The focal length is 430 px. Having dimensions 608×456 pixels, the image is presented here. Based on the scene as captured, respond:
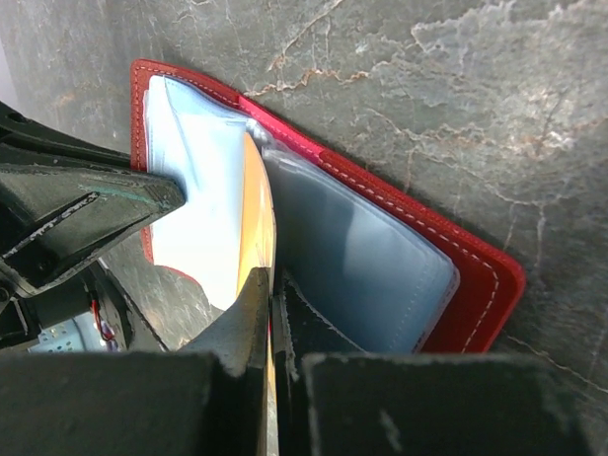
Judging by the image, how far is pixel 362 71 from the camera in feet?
0.333

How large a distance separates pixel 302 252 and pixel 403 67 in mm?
63

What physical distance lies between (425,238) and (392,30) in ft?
0.153

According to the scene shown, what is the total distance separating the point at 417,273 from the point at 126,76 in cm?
18.4

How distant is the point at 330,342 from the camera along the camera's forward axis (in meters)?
0.084

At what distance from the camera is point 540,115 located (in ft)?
0.250

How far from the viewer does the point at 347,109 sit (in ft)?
0.357

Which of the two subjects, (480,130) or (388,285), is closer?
(480,130)

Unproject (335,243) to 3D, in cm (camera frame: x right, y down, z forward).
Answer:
(0.9, 0.4, 12.2)

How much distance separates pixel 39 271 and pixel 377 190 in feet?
0.524

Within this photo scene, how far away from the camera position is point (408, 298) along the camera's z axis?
0.107 meters

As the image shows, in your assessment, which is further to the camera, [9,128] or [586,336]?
[9,128]

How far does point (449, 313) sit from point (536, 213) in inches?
1.24

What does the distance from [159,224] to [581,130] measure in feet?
0.553

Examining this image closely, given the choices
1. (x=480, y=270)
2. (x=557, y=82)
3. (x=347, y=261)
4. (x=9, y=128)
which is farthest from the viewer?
(x=9, y=128)

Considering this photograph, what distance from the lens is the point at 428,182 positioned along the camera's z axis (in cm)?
9.8

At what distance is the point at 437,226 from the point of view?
3.85 inches

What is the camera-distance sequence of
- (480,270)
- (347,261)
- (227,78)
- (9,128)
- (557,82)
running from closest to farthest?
(557,82) < (480,270) < (347,261) < (227,78) < (9,128)

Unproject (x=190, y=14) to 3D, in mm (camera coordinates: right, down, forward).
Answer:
(-41, -77, 150)

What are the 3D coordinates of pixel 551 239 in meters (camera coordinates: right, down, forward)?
(0.046, 0.002, 0.081)

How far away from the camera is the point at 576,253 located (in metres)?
0.079

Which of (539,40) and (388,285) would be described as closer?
(539,40)

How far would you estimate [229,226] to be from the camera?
16.5 centimetres
